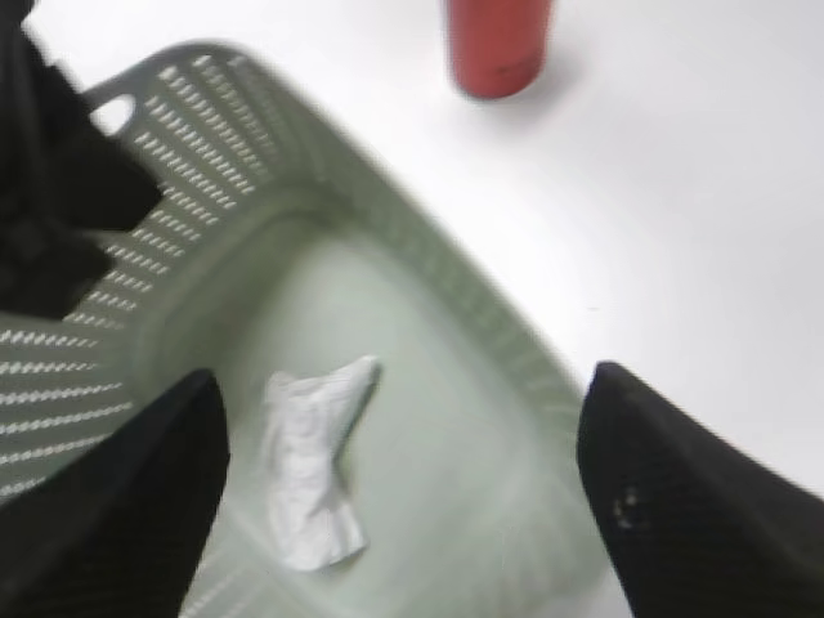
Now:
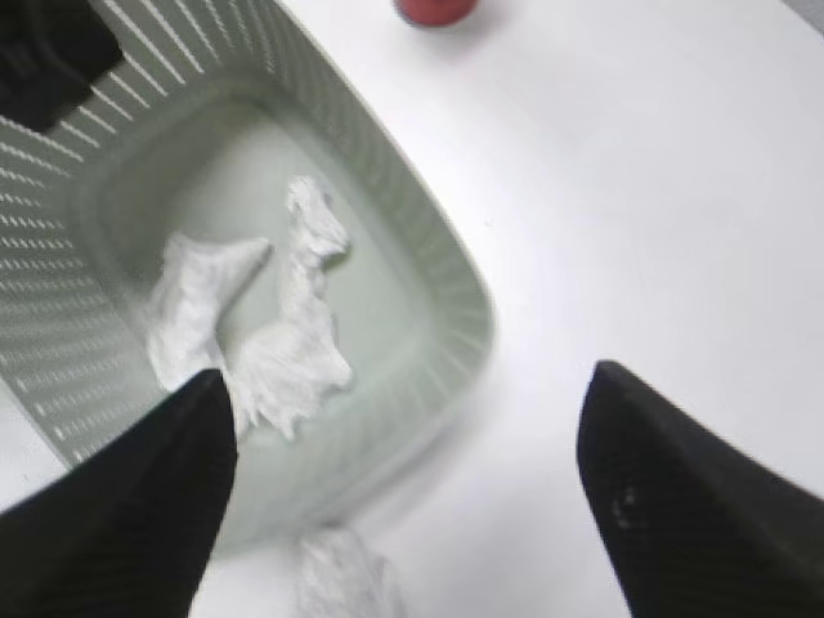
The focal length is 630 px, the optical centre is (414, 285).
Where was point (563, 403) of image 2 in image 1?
hidden
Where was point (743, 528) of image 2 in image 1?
on the gripper
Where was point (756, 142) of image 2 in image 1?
out of view
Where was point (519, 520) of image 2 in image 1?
out of view
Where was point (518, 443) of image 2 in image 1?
hidden
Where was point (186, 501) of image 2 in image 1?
on the gripper
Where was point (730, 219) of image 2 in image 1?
out of view
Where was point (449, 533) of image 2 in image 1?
out of view
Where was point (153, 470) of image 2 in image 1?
on the gripper
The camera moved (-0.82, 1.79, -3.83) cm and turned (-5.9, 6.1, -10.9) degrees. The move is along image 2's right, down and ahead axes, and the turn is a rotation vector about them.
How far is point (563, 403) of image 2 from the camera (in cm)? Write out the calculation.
Same point in image 1: hidden, so can't triangulate
Estimated depth ≈ 32.9 cm
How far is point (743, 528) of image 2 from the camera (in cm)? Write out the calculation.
Same point in image 1: it moves with the camera, so can't triangulate
Estimated depth ≈ 6.9 cm
